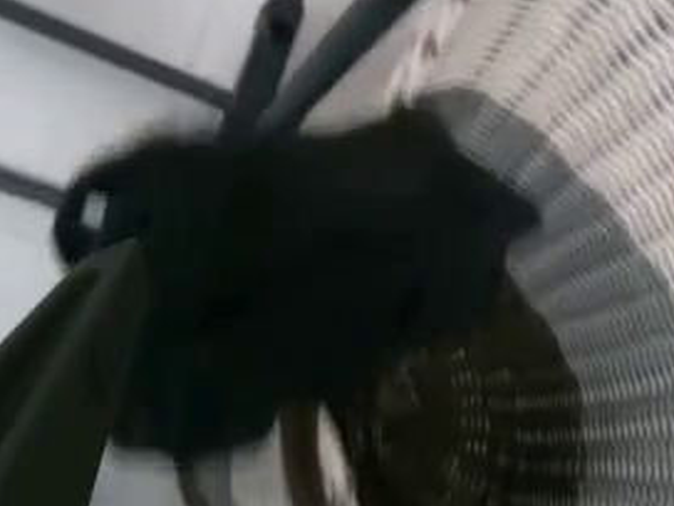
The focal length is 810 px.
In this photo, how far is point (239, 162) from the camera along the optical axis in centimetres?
28.0

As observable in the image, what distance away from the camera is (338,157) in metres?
0.291

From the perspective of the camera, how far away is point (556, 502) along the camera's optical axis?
66.5 cm

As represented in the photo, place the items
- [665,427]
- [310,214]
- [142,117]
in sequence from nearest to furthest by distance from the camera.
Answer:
[310,214] < [665,427] < [142,117]

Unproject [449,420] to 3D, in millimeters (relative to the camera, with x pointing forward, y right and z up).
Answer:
(721, 103, -152)

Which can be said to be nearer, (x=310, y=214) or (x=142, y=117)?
(x=310, y=214)

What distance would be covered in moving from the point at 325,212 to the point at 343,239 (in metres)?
0.011

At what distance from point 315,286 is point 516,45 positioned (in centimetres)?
25.3

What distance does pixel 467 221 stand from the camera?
29.7 cm

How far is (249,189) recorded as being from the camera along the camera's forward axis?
10.92 inches

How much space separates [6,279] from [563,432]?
1.614ft

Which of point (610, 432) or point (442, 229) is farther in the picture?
point (610, 432)

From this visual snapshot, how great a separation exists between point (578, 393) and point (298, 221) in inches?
17.90

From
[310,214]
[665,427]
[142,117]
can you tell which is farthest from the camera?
[142,117]

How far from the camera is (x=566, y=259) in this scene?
1.979 ft

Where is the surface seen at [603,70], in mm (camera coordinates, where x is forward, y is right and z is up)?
(470, 158, 108)

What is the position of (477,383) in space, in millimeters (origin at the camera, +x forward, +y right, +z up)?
(705, 125, -116)

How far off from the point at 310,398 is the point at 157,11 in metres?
0.595

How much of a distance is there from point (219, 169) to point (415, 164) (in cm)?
7.1

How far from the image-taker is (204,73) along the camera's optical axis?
0.785m

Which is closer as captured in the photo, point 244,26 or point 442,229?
point 442,229

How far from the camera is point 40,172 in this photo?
0.718 meters

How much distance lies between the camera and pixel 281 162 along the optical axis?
0.928ft
